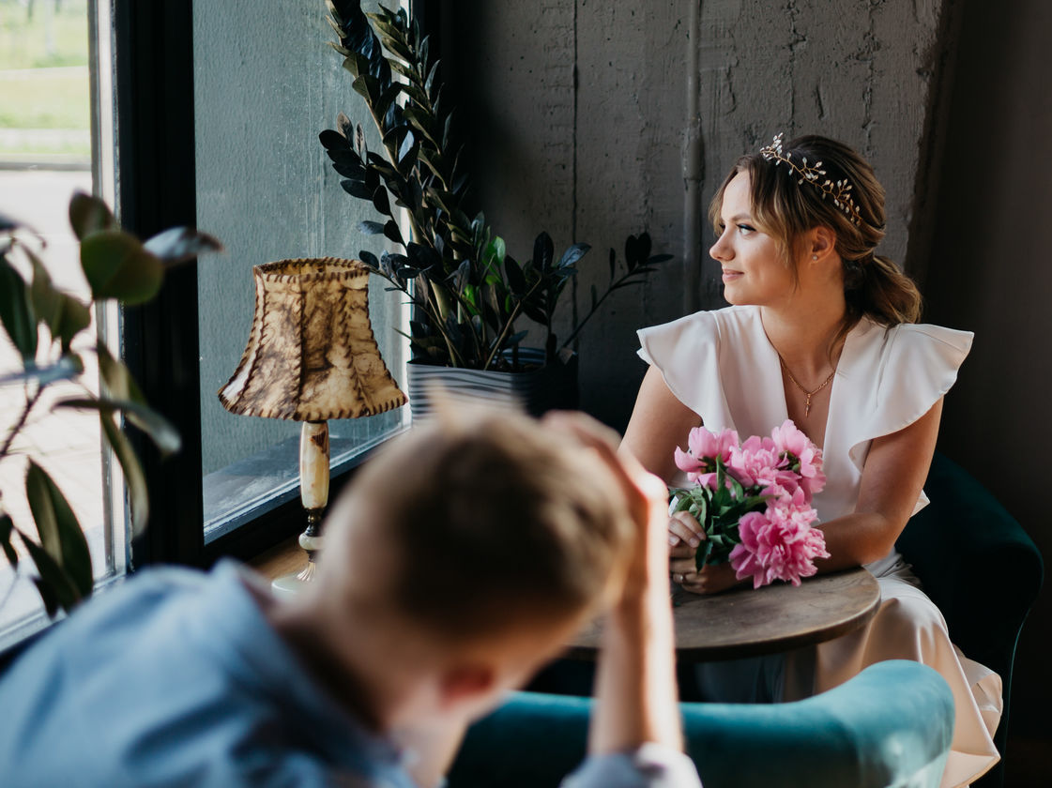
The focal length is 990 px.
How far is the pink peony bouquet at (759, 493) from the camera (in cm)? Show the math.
Opposite edges: (786, 420), (785, 581)
True span ≈ 26.2 cm
Span in pixels = sqrt((786 - 785)^2 + (581 - 420)^2) = 161 px
Depth = focal length * true span / span in pixels = 990 * 26.2 / 161 = 161.1 cm
